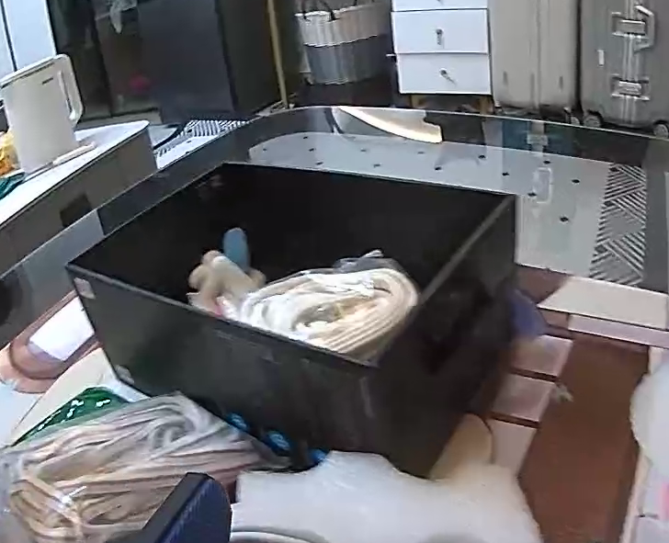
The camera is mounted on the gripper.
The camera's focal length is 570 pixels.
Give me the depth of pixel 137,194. 56.1 cm.
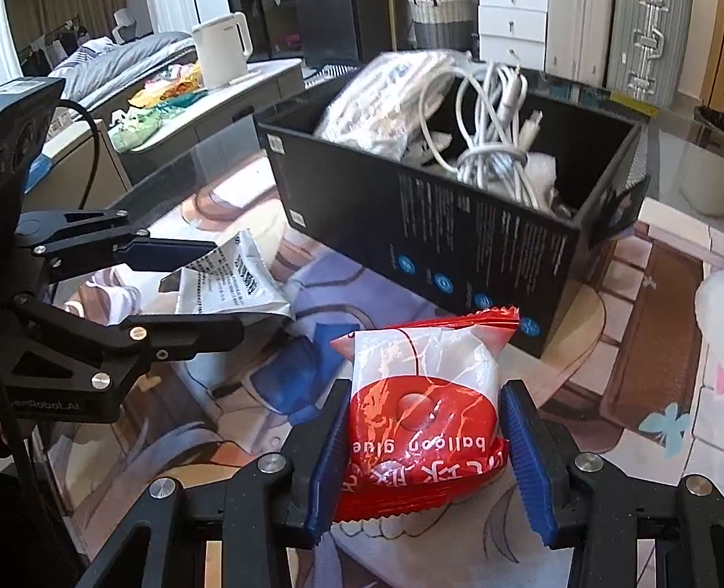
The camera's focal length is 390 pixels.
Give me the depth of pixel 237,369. 18.0 cm.
